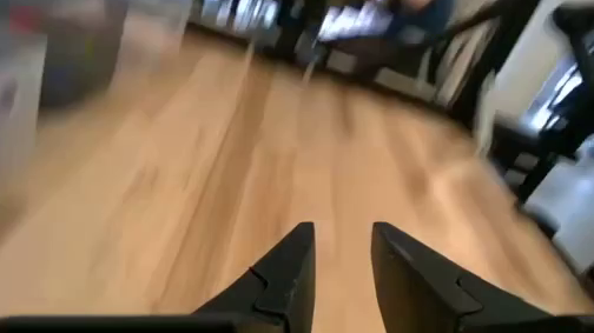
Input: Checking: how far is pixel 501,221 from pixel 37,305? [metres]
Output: 0.459 m
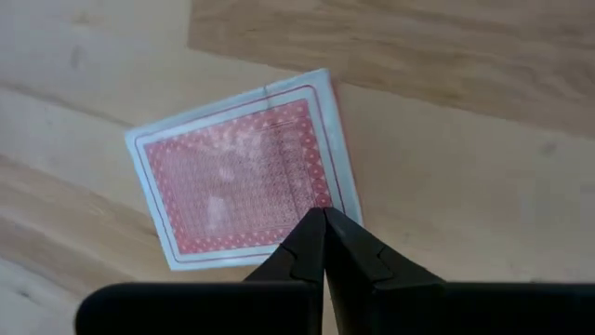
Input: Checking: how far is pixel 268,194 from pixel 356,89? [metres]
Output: 0.049 m
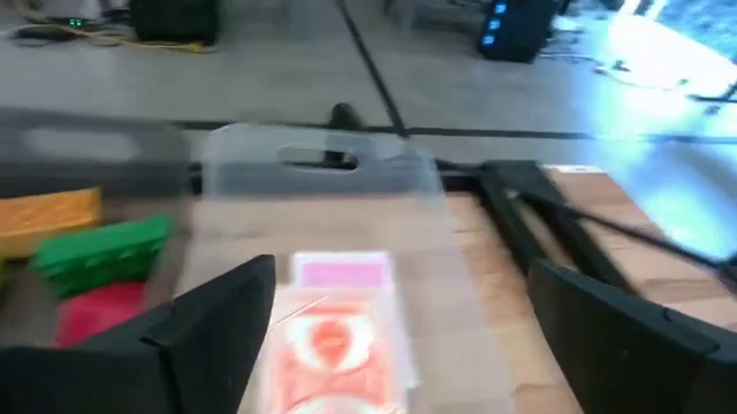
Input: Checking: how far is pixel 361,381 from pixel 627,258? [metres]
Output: 0.282 m
